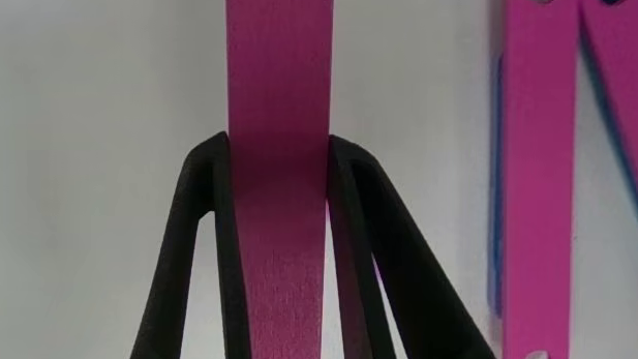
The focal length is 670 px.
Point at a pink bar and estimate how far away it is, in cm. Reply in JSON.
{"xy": [540, 55], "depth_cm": 18.4}
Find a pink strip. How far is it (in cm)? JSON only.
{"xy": [268, 182], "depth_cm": 12.7}
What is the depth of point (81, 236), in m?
0.202
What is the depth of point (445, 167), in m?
0.202
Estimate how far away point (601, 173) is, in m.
0.204
